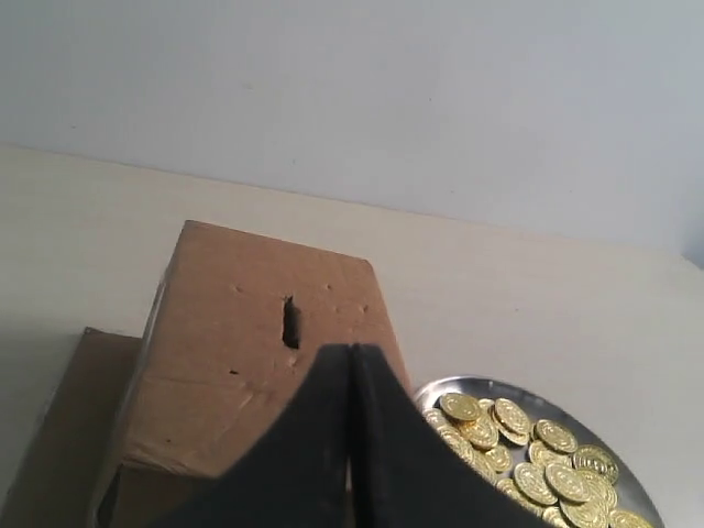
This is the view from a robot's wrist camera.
Guess how far the spot at (39, 152) is from the lens.
A) 60.3 cm B) 41.8 cm

A

Which is the far one, the spot at (418, 297) or the spot at (309, 182)?
A) the spot at (309, 182) B) the spot at (418, 297)

A

Give the depth of the spot at (224, 407) relative to the camera.
A) 12.6 cm B) 23.3 cm C) 6.8 cm

B

In three-dimensional space, how far apart are the spot at (39, 152) and the spot at (418, 297)?
A) 44.6 cm B) 29.2 cm C) 19.1 cm

A

distance from camera to the spot at (348, 171)?
A) 15.3 cm B) 33.3 cm C) 7.0 cm D) 72.7 cm

D

The spot at (427, 499) is how far from the camera?
A) 6.3 cm B) 10.4 cm

A

